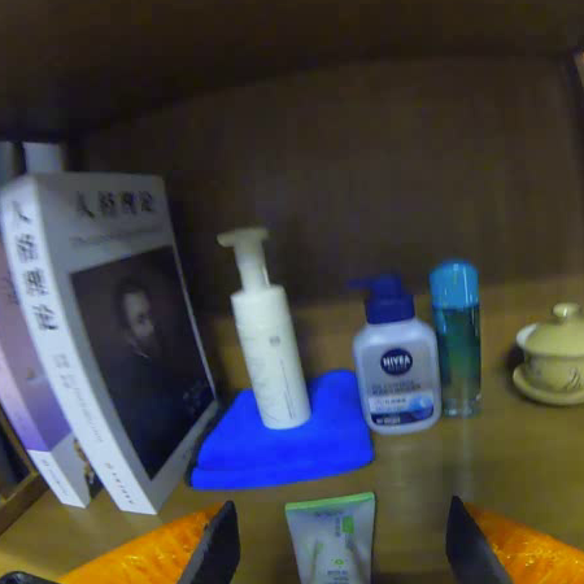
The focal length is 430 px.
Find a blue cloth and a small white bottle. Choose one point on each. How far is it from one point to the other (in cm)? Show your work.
Blue cloth: at (255, 457), depth ≈ 28.6 cm
Small white bottle: at (399, 382), depth ≈ 30.5 cm
Offset across the image ≈ 11.9 cm
Depth offset = 30.5 - 28.6 = 1.9 cm
Distance = sqrt(offset across the image^2 + depth offset^2) = sqrt(11.9^2 + 1.9^2) = 12.1 cm
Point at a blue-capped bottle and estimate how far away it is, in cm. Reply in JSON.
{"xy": [450, 275], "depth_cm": 29.2}
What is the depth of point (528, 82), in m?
0.309
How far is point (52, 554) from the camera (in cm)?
20.6
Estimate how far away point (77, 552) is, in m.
0.212
